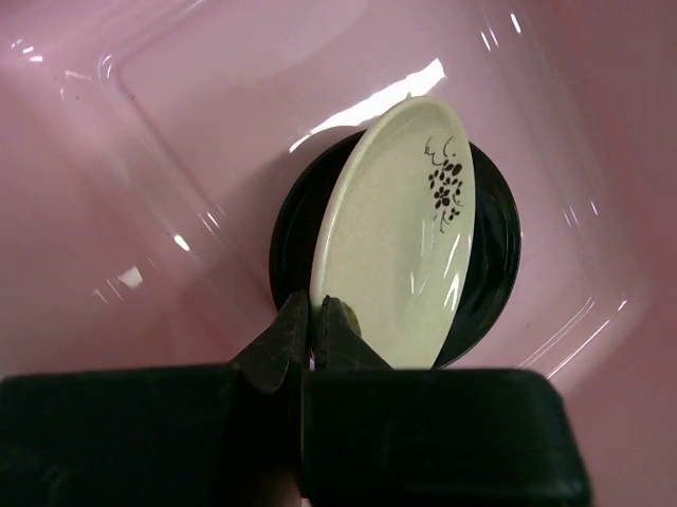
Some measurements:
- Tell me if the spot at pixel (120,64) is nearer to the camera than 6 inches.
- Nope
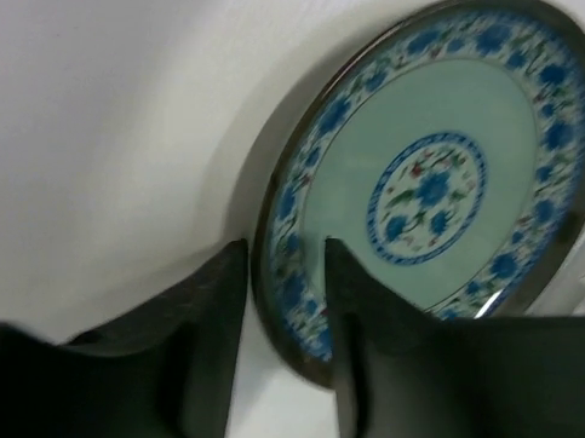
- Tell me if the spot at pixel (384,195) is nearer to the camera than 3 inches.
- Nope
